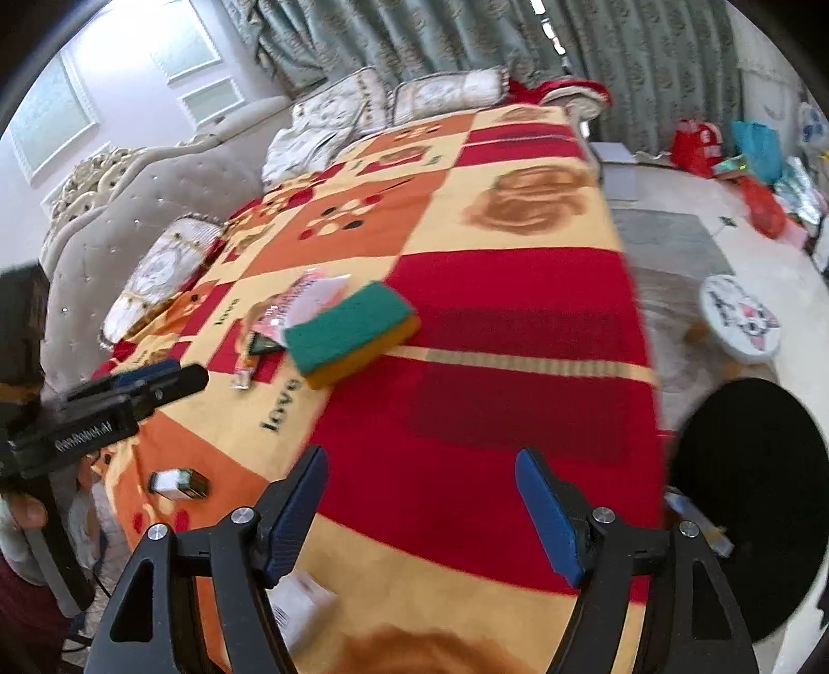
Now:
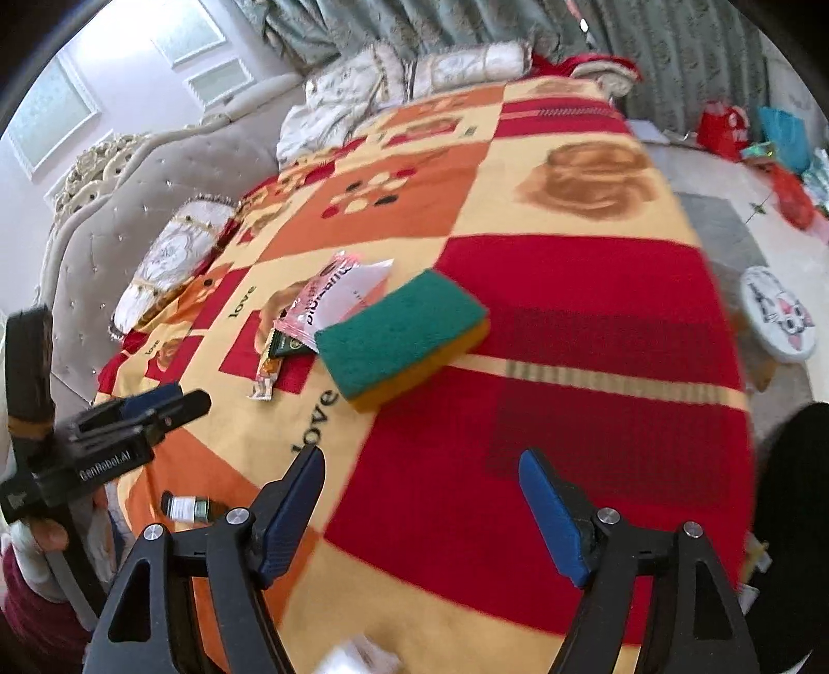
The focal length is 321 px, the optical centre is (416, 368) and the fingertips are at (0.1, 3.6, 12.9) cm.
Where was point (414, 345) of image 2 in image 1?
[357, 336]
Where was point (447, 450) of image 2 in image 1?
[381, 417]
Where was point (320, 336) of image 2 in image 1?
[288, 332]
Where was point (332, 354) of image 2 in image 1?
[296, 344]
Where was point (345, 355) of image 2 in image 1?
[305, 345]
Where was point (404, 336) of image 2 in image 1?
[350, 329]
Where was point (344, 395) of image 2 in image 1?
[301, 373]
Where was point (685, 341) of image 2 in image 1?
[591, 328]
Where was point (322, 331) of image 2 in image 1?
[289, 328]
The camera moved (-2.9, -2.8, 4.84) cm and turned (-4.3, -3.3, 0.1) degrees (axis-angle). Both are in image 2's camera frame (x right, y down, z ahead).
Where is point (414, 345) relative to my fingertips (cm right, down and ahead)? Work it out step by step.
Match in image 1: (357, 336)
Lens distortion: small
With the camera's turn undone = (357, 336) rotated by (4.3, 3.3, -0.1) degrees = (375, 312)
Shift in x = 375 − 414 = -39 px
Pixels from centre = 375 − 416 = -41 px
Depth = (focal length × move right − pixels from centre × move ahead) / shift = (321 × (-2.9) − (-41) × 4.84) / (-39) = (-930.9 − (-198.44)) / (-39) = -732.46 / (-39) = 18.8 cm
Right of the camera = (x − centre x) × depth / focal length = (414 − 416) × 18.8 / 321 = -0.1 cm
Down from the camera = (y − centre y) × depth / focal length = (345 − 368) × 18.8 / 321 = -1.3 cm
From the fingertips = (right, down, depth) − fingertips = (-0.1, -1.3, 18.8) − (0.1, 3.6, 12.9) = (-0.2, -4.9, 5.9) cm
If I closed now, would that point be between the fingertips? no
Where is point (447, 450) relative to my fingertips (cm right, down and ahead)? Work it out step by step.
Match in image 1: (381, 417)
Lens distortion: small
With the camera's turn undone = (381, 417) rotated by (4.3, 3.3, -0.1) degrees = (400, 392)
Shift in y = 392 − 450 = -58 px
Pixels from centre = 392 − 368 = 24 px
Depth = (focal length × move down − pixels from centre × move ahead) / shift = (321 × (-2.8) − 24 × 4.84) / (-58) = (-898.8 − 116.16) / (-58) = -1014.96 / (-58) = 17.5 cm
Right of the camera = (x − centre x) × depth / focal length = (447 − 416) × 17.5 / 321 = 1.7 cm
Down from the camera = (y − centre y) × depth / focal length = (450 − 368) × 17.5 / 321 = 4.5 cm
From the fingertips = (right, down, depth) − fingertips = (1.7, 4.5, 17.5) − (0.1, 3.6, 12.9) = (1.6, 0.9, 4.6) cm
If I closed now, would that point be between the fingertips? no
